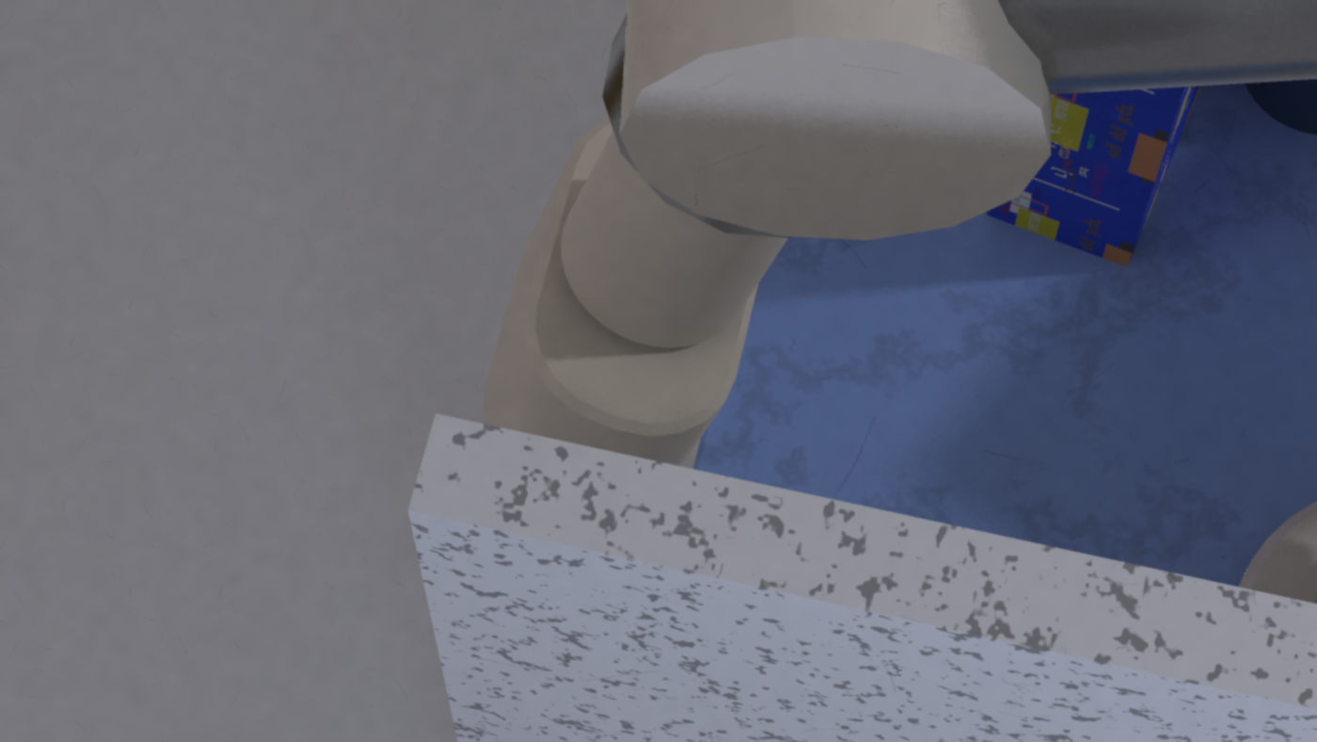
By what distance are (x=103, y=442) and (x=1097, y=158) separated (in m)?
1.142

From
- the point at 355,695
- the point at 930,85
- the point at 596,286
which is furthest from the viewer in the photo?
the point at 355,695

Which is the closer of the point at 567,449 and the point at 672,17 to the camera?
the point at 567,449

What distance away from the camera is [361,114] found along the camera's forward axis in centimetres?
216.1

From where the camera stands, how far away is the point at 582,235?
775 millimetres

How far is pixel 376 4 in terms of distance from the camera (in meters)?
2.197

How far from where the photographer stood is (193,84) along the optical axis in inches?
85.47

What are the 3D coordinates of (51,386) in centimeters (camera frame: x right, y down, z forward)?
(-41.2, 1.1, 207.7)

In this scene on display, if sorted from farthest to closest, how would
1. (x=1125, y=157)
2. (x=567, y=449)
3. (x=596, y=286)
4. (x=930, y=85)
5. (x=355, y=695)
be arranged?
(x=355, y=695)
(x=1125, y=157)
(x=596, y=286)
(x=930, y=85)
(x=567, y=449)

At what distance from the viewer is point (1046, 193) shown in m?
1.089

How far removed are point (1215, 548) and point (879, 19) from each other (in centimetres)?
49.6

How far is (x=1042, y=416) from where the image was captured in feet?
3.577

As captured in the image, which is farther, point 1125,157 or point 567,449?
point 1125,157

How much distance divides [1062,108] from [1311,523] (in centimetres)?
16.4

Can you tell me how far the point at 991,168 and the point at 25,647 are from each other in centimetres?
144.3

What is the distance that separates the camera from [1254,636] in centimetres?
55.8

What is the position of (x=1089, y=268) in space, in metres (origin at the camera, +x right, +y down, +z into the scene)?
(0.157, -0.037, 1.114)

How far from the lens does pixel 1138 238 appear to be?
1110 millimetres

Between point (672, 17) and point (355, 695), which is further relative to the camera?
point (355, 695)

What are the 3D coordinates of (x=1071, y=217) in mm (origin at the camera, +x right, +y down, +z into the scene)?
(148, -55, 1098)

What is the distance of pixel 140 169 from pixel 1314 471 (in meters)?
1.230

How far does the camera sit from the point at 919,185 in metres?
0.671

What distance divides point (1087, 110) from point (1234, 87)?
137 mm
